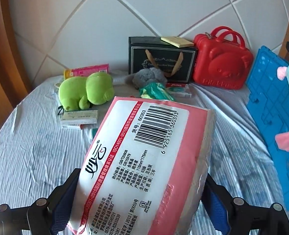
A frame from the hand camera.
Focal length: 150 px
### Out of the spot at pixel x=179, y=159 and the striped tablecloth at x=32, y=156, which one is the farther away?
the striped tablecloth at x=32, y=156

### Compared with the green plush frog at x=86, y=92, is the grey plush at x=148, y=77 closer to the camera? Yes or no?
no

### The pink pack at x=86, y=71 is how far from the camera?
~617 mm

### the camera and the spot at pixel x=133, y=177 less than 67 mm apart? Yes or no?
no

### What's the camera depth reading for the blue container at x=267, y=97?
~419 mm

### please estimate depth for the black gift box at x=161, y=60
~595 mm

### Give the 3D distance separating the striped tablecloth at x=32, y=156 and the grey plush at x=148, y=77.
~510 mm

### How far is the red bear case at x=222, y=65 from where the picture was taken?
~571 mm

